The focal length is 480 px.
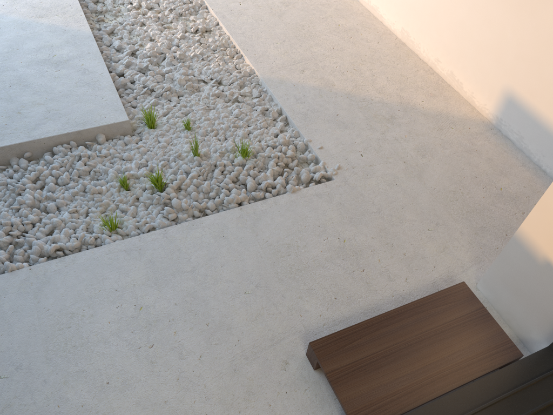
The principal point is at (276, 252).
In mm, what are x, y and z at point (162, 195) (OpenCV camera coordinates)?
(-523, -261, 2192)

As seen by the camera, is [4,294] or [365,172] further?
[365,172]

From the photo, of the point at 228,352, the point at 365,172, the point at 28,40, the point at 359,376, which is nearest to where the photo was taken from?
the point at 359,376

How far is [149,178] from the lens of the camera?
7.27 ft

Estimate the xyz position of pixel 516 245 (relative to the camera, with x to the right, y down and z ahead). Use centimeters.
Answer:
(89, -3, 176)

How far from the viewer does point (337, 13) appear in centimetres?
339

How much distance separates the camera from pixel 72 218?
2.12 meters

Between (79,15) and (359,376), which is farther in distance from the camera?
(79,15)

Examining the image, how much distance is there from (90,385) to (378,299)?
1.14m

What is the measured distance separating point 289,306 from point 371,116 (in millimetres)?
1344

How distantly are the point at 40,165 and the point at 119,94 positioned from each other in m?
0.69

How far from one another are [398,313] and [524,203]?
1.06 meters

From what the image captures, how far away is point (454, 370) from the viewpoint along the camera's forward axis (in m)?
1.68

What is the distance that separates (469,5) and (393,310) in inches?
74.5

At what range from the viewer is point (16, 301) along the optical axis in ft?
6.00

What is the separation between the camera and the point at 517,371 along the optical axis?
1.65 meters

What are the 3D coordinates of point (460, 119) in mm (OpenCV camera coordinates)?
(1057, -761, 2732)

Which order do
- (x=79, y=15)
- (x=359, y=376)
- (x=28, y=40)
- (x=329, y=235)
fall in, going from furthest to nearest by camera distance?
1. (x=79, y=15)
2. (x=28, y=40)
3. (x=329, y=235)
4. (x=359, y=376)

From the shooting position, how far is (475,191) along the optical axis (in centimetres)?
238

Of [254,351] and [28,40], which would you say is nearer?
[254,351]

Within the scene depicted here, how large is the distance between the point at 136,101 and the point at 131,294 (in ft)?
4.25

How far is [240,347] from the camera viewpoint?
1780 millimetres

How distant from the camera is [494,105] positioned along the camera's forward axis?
2676mm
